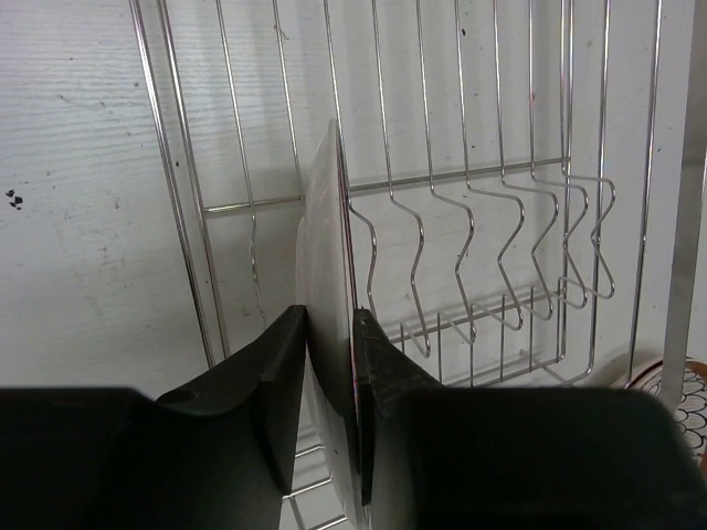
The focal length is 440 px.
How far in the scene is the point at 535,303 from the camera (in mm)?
390

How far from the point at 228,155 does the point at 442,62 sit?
0.537 ft

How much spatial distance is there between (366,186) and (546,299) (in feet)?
0.695

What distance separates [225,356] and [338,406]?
0.168m

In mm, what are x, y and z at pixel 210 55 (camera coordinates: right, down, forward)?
(-76, -121, 243)

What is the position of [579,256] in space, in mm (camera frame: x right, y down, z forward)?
(216, -12, 398)

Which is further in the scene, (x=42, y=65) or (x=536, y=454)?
(x=42, y=65)

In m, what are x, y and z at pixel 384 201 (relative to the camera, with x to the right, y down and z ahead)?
(0.028, -0.048, 0.306)

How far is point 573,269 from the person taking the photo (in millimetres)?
399

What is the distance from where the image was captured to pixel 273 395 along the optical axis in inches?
2.95

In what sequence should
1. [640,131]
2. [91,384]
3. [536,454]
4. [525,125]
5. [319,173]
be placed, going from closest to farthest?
[536,454], [319,173], [91,384], [525,125], [640,131]

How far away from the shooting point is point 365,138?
0.953 ft

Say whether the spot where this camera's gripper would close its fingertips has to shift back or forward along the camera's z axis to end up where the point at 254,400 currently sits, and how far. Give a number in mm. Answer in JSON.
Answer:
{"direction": "back", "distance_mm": 77}

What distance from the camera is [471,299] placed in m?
0.357

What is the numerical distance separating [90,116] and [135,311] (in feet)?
0.362

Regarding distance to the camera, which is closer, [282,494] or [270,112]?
[282,494]

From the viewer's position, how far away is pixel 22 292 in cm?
23.0

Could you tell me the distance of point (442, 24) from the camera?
11.64 inches

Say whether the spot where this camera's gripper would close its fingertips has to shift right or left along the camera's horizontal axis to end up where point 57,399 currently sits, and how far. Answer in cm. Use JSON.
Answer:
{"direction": "left", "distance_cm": 1.7}

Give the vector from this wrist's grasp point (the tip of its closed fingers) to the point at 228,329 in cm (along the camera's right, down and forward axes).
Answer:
(-7.0, 2.2, 13.0)

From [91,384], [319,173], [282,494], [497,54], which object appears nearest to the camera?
[282,494]

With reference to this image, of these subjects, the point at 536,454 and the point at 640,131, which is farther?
the point at 640,131

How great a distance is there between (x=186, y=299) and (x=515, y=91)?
28.4cm

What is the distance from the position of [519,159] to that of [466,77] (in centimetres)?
8.0

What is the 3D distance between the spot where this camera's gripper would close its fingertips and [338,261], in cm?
2.1

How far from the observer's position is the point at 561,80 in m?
0.343

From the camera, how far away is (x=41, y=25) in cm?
21.1
